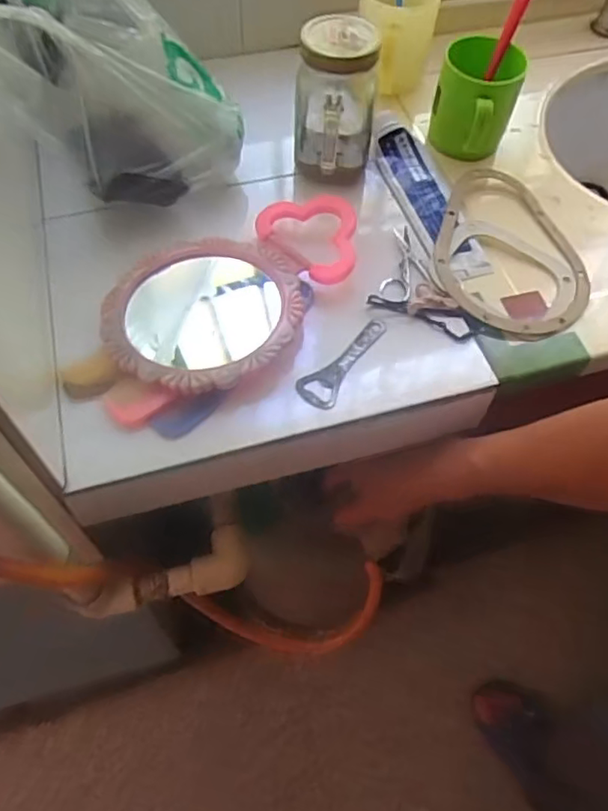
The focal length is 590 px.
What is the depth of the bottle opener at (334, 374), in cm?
50.5
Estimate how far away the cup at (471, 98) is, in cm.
62.3
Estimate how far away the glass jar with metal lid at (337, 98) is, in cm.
56.6
